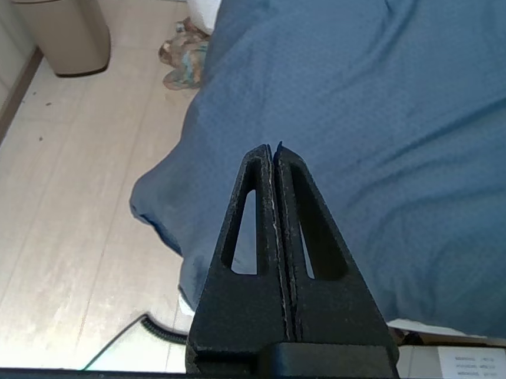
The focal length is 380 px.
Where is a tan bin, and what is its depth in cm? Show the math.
Pixel: (60, 10)
Opposite edges: (27, 27), (97, 1)
Size in pixels = sqrt((97 - 27)^2 + (27 - 1)^2) = 75 px
Real size: about 22.2 cm
Depth = focal length * real size / size in pixels = 380 * 22.2 / 75 = 112.5 cm
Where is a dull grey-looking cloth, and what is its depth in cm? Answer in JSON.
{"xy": [406, 63], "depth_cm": 41.2}
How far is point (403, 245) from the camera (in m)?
0.378
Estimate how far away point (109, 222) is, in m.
1.129
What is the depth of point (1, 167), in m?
1.217
